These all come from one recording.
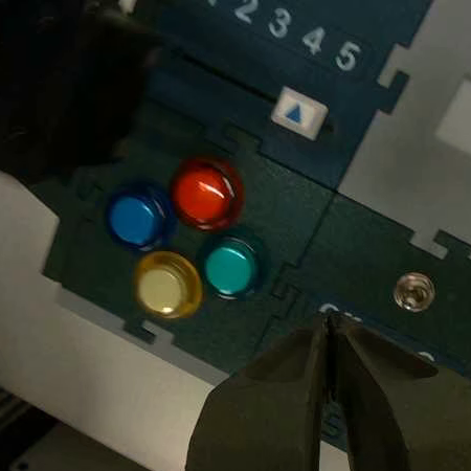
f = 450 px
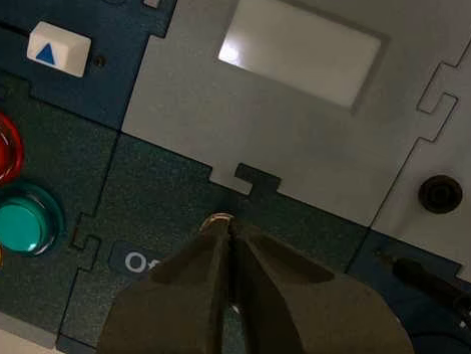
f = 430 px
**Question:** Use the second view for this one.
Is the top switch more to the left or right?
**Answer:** Left.

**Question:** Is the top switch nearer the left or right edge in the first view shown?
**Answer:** Right.

